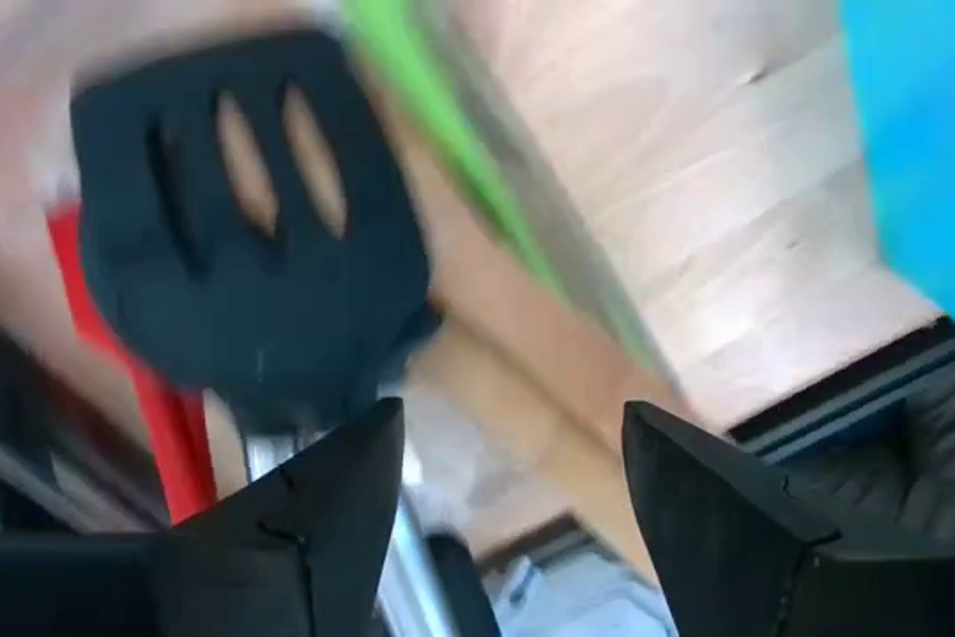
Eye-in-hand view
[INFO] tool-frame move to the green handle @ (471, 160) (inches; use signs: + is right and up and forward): (+0, +2, +3)
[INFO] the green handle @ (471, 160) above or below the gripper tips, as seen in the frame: above
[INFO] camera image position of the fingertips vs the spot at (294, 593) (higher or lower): higher
